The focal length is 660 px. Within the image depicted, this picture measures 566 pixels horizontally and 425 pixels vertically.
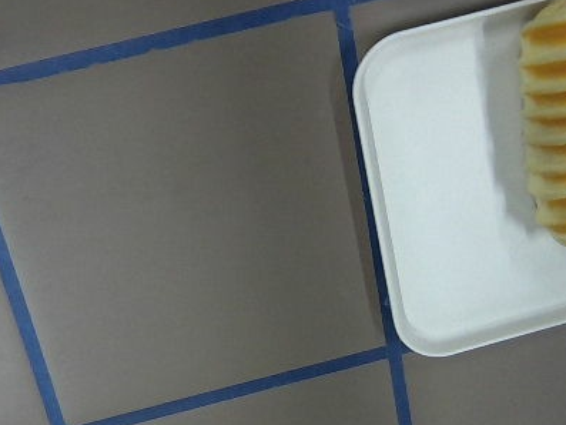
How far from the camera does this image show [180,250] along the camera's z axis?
425 mm

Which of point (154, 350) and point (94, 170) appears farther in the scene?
point (154, 350)

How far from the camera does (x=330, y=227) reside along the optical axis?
44.1cm

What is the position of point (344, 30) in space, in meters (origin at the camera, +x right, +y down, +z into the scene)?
(0.037, -0.110, 0.409)

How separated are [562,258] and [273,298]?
0.204m

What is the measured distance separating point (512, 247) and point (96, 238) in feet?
0.918

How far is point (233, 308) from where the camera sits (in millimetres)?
442

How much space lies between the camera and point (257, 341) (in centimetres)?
45.2

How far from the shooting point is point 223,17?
1.291ft

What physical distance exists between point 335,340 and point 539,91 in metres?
0.204

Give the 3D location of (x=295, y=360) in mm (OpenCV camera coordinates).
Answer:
(9, 102, 461)

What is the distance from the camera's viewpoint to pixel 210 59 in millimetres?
398

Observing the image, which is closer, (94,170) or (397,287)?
(94,170)

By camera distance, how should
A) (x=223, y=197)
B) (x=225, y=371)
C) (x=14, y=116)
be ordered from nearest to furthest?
(x=14, y=116)
(x=223, y=197)
(x=225, y=371)

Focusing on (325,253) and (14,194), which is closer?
(14,194)

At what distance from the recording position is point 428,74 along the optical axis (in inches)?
16.73

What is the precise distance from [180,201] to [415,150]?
0.155m

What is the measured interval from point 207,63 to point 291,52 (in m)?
0.052

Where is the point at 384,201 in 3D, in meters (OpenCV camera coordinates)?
(0.066, -0.007, 0.441)

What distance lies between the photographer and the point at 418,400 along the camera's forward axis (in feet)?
1.601

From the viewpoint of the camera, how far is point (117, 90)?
39.2 centimetres

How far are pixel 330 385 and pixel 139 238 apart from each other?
0.172m

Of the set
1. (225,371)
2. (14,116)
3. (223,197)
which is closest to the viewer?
(14,116)
